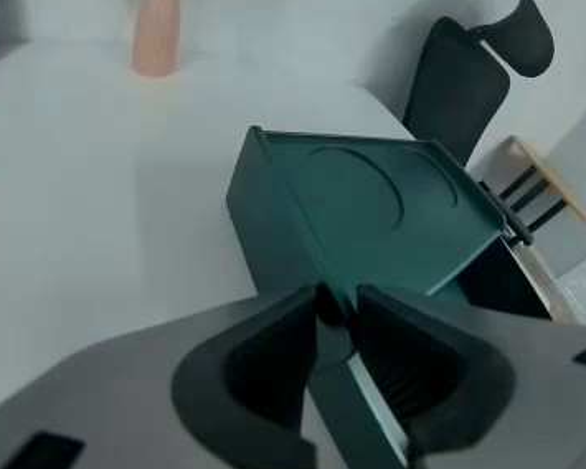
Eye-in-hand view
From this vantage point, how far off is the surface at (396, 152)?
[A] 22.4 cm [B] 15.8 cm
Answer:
[A]
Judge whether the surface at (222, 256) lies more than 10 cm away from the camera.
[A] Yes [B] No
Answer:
[A]
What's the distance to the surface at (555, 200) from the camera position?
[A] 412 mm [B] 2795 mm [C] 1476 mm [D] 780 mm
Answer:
[C]
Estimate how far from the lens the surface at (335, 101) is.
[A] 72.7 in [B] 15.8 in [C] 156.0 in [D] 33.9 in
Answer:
[B]
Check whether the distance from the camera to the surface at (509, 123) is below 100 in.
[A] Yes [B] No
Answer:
[A]
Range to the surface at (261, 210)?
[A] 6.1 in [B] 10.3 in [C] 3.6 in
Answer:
[A]
